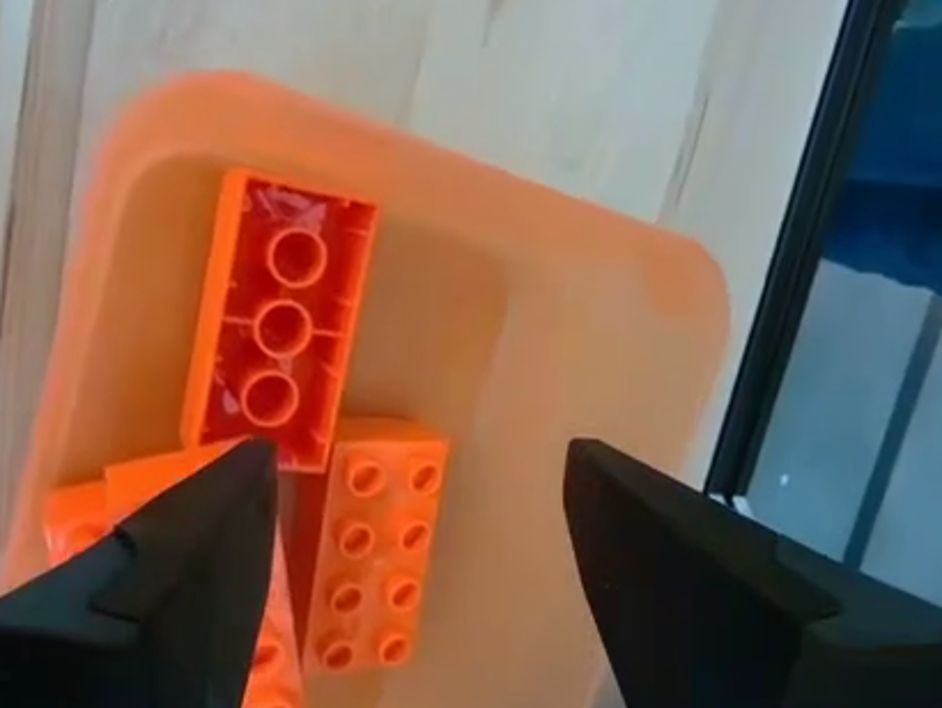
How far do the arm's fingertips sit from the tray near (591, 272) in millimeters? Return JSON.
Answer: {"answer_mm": 138}
